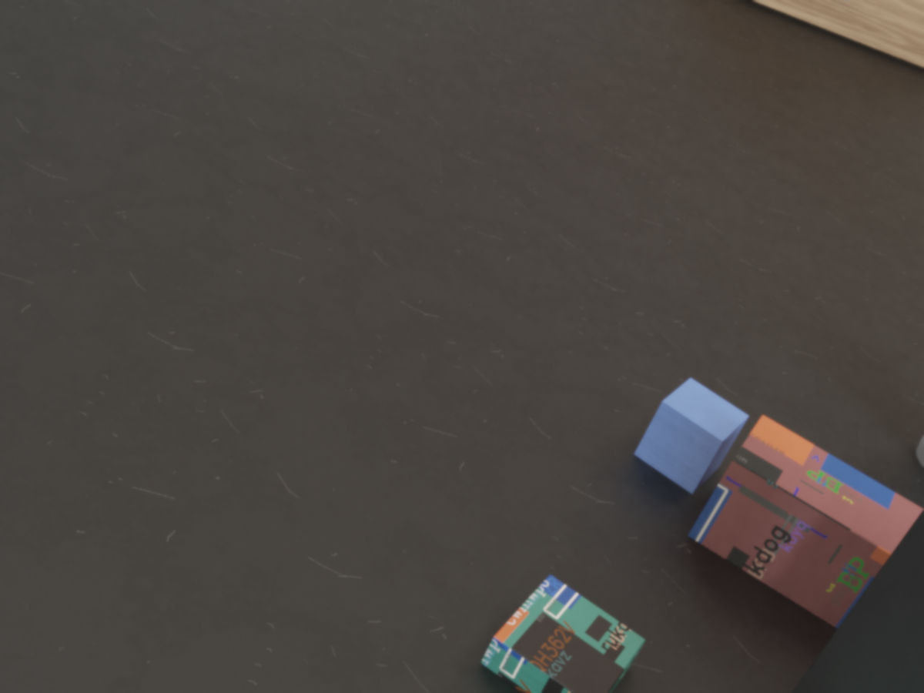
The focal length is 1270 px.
The depth of the box at column 562, row 644 is 71.9 cm.
The cube at column 691, row 435 sits 90.8 cm from the camera.
Along the camera's viewing axis, the spot at pixel column 196, row 138 is 110.8 cm out.
The distance of the cube at column 691, row 435 from the box at column 562, row 644 is about 24.2 cm.
Relative to the camera, the spot at pixel column 510, row 627 sits at a depth of 71.6 cm.
